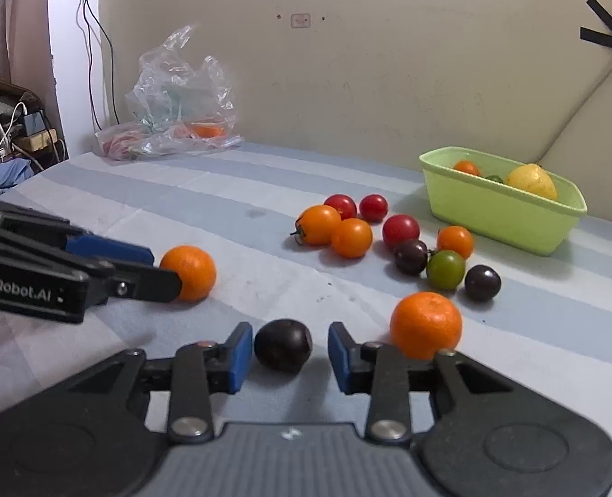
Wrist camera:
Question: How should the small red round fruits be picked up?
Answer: Gently, without squeezing hard

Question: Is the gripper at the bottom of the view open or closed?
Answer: Open

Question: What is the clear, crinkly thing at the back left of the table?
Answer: A plastic bag

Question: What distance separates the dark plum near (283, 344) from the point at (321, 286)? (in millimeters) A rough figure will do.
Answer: The direct distance between the dark plum near (283, 344) and the point at (321, 286) works out to 91 millimeters.

